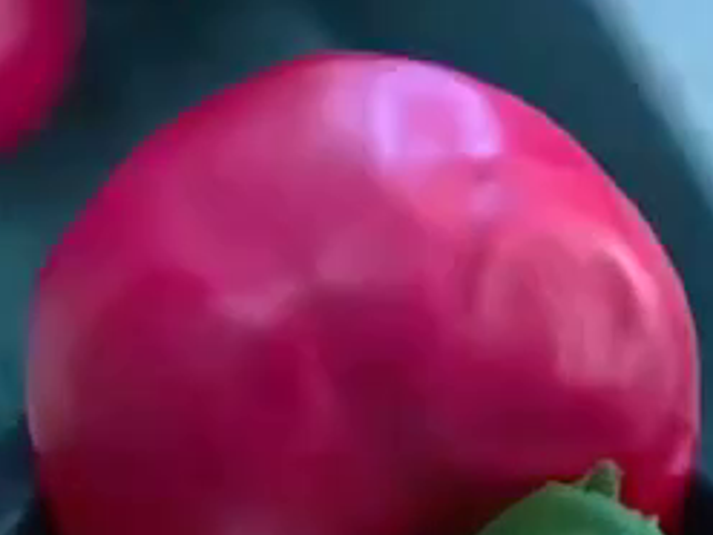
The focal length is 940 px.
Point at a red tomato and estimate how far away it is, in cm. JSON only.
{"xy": [357, 381], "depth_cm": 7.1}
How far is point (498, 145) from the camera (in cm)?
7.7
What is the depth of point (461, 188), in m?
0.074
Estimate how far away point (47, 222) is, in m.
0.210
